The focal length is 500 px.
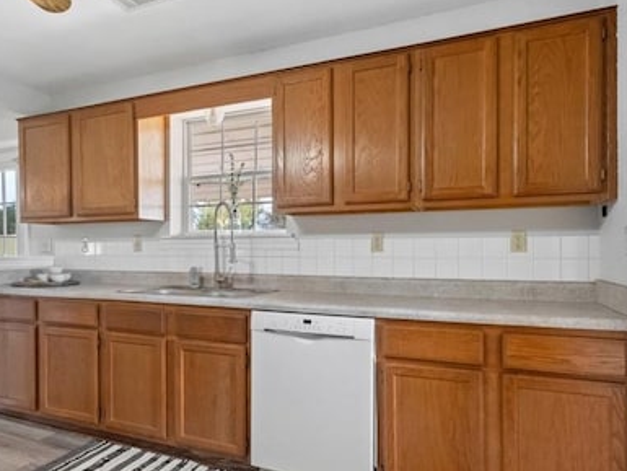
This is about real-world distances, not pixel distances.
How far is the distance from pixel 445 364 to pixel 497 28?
1.62 m

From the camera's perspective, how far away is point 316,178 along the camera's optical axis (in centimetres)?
279

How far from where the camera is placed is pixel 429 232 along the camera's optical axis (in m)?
2.89

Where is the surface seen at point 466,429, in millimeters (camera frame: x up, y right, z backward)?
(-811, 626, -2123)

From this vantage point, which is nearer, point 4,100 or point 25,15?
point 25,15

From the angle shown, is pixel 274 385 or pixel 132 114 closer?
pixel 274 385

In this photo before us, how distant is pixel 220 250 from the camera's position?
3.33 meters

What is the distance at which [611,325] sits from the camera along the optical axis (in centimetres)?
194

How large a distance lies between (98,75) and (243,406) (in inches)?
103

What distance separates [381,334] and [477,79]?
1.27m

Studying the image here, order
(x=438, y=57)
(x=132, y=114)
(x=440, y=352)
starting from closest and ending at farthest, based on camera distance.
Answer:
(x=440, y=352), (x=438, y=57), (x=132, y=114)

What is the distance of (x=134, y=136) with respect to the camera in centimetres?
326

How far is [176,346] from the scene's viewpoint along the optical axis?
104 inches

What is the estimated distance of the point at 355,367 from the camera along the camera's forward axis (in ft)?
7.43

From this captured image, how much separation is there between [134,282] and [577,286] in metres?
2.80

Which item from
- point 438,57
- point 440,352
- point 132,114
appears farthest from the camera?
point 132,114

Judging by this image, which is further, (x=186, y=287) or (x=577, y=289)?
(x=186, y=287)

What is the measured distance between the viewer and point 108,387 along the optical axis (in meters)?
2.82

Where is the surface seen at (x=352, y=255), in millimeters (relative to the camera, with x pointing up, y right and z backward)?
(-124, 219, -3029)

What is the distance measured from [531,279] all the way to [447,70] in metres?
1.12

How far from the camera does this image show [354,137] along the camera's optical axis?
2.71 metres

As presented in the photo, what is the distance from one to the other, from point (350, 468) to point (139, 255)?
7.26ft

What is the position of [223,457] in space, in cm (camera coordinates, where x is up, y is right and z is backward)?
(-118, -48, -255)
